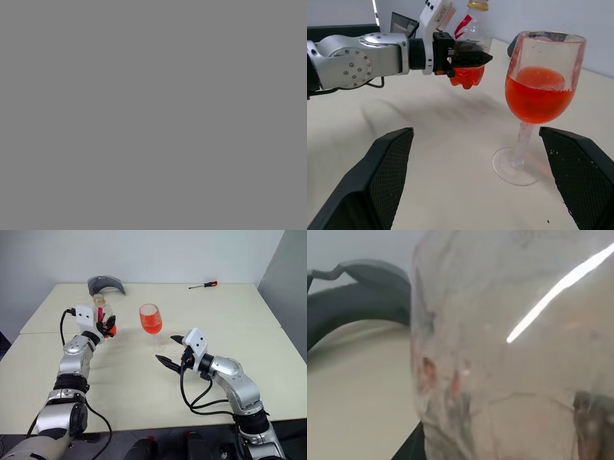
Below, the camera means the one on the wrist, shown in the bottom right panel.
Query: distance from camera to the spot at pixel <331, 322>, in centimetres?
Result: 35.4 cm.
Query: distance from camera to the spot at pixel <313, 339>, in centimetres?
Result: 35.8 cm.
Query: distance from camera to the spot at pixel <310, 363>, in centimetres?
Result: 38.1 cm.
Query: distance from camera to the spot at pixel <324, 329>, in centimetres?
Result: 35.6 cm.
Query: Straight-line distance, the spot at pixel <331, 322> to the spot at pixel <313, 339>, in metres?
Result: 0.027 m.
